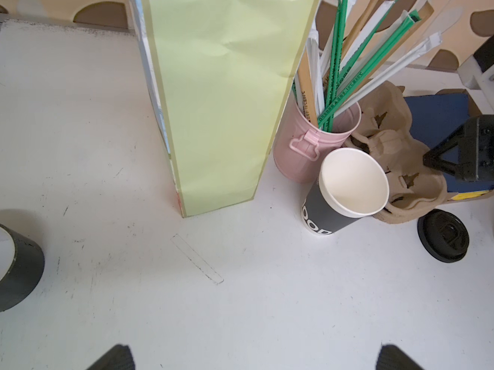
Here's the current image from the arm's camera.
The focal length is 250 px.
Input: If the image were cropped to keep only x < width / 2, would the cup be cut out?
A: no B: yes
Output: B
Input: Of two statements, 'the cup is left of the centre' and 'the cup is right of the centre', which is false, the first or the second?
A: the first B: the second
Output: A
